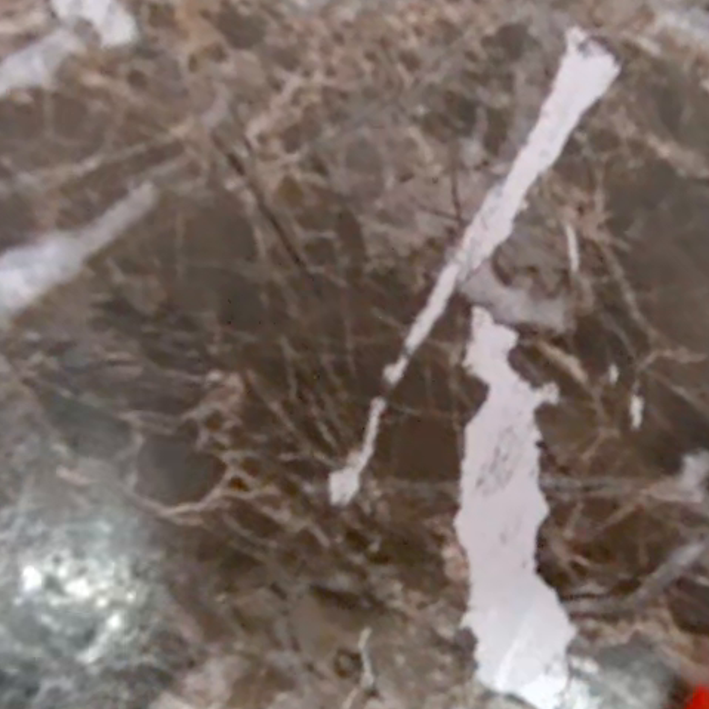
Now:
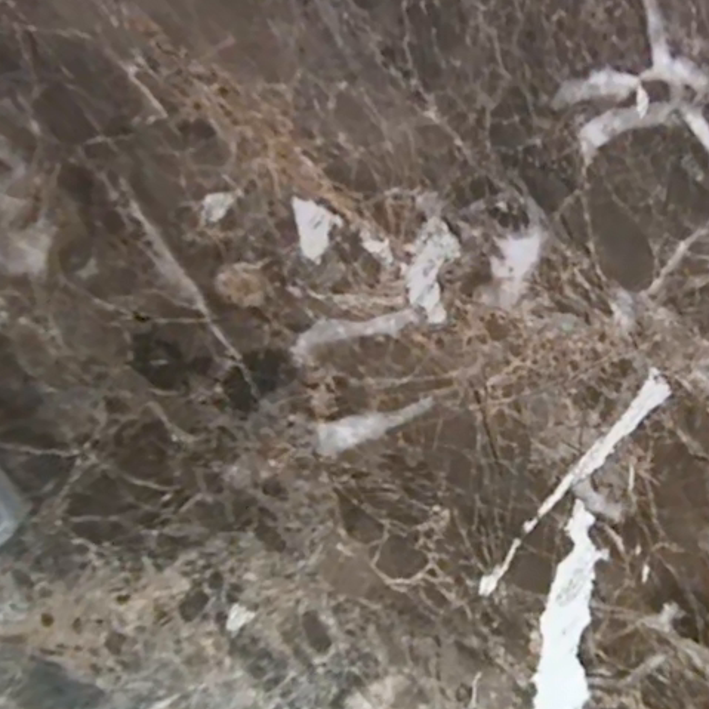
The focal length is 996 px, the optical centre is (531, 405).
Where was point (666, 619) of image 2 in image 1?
[694, 481]
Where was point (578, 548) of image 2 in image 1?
[496, 392]
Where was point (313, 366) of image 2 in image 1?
out of view
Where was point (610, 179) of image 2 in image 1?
out of view
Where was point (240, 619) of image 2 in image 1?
out of view
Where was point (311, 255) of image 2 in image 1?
out of view
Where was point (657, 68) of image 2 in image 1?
out of view
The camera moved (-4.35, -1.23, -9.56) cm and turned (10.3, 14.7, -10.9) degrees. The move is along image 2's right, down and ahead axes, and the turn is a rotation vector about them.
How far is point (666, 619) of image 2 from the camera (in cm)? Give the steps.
Same point in image 1: (694, 481)
Lens distortion: small, but non-square pixels can throw off triangulation
Depth by eye ≈ 21.2 cm
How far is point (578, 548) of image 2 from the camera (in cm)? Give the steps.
Same point in image 1: (496, 392)
Lens distortion: small, but non-square pixels can throw off triangulation
Depth by eye ≈ 20.3 cm
